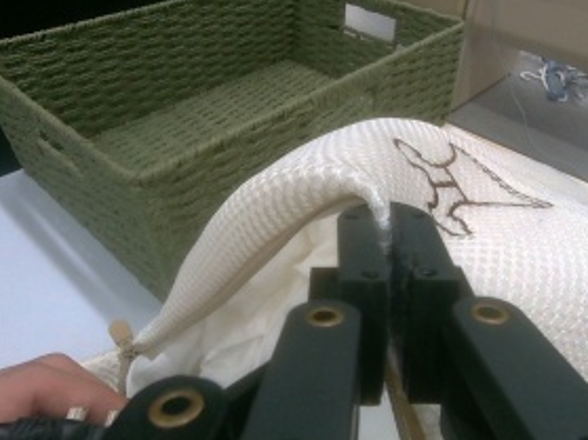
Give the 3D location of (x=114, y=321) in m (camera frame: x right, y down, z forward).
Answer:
(-0.122, 0.069, 0.328)

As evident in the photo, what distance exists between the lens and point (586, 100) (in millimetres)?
1685

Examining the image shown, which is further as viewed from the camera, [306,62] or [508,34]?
[508,34]

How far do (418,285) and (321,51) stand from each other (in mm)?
557

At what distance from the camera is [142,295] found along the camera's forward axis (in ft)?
1.132

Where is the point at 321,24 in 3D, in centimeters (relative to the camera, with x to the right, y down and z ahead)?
(3.6, -24.6, 56.8)

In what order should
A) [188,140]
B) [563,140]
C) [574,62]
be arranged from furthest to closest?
[563,140]
[574,62]
[188,140]

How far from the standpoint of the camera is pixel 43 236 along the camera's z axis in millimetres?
394

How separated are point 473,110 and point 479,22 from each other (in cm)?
31.8

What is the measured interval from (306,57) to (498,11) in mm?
1146

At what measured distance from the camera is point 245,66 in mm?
578

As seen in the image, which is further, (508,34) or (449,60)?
(508,34)

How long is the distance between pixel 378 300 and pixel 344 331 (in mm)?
14

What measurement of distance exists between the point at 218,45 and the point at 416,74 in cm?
24.6

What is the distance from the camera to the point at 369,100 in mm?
377

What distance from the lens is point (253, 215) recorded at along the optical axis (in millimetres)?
129

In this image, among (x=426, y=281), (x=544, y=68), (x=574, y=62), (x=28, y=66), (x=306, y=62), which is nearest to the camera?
(x=426, y=281)

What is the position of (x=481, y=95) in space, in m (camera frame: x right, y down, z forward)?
(0.745, -0.493, 1.738)

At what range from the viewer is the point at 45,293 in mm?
351

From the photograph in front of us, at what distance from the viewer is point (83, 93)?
0.460 m

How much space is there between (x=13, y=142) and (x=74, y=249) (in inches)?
4.86

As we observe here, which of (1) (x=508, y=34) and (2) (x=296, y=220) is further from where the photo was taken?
(1) (x=508, y=34)

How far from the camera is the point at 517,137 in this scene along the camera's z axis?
153.7cm
